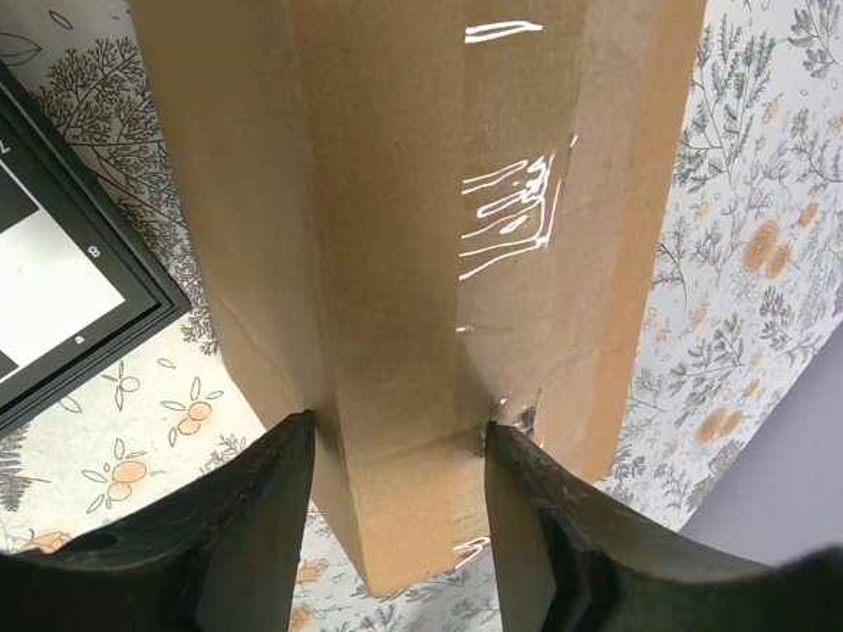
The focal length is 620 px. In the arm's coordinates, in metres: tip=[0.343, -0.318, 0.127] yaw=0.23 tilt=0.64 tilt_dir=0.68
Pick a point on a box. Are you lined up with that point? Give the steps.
Box: pixel (422, 144)
Going straight down, the gripper lands at: (401, 428)
Error right in the image: about -0.001 m
Error up in the image: about 0.071 m
Image right, in the arm's axes = (cos(yaw), sin(yaw)) = (cos(0.23), sin(0.23)) = (0.974, 0.228)
Image up, in the arm's axes = (-sin(yaw), cos(yaw)) = (-0.228, 0.974)
Move = error right * image right + error up * image up = -0.001 * (0.974, 0.228) + 0.071 * (-0.228, 0.974) = (-0.017, 0.069) m
Goal = tip + move = (0.343, -0.318) + (-0.017, 0.069) = (0.326, -0.249) m
Distance to move = sqrt((-0.017)^2 + 0.069^2) = 0.071 m
Lined up (within 0.02 m)? 0.071 >= 0.02, so no
